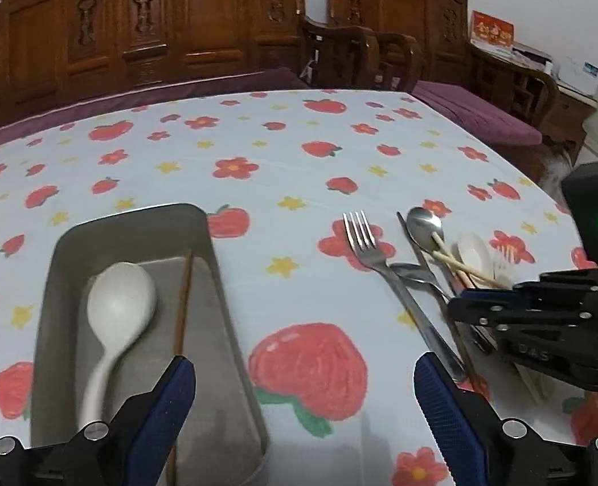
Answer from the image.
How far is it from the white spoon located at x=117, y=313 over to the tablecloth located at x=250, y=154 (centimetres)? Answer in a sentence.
A straight line from the white spoon located at x=117, y=313 to the tablecloth located at x=250, y=154 would be 28.6 cm long.
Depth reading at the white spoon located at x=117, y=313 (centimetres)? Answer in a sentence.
In this image, the depth of the white spoon located at x=117, y=313 is roughly 21.7 cm.
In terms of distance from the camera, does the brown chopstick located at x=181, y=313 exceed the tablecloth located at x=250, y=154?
no
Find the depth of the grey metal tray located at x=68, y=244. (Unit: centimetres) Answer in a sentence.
The range from the camera to the grey metal tray located at x=68, y=244 is 22.7 cm.
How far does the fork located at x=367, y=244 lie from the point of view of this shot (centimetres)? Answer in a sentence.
Looking through the camera, the fork located at x=367, y=244 is about 31.6 cm away.
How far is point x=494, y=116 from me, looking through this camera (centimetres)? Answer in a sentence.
In camera coordinates, point x=494, y=116 has a depth of 102.2 cm.
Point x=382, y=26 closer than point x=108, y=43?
no
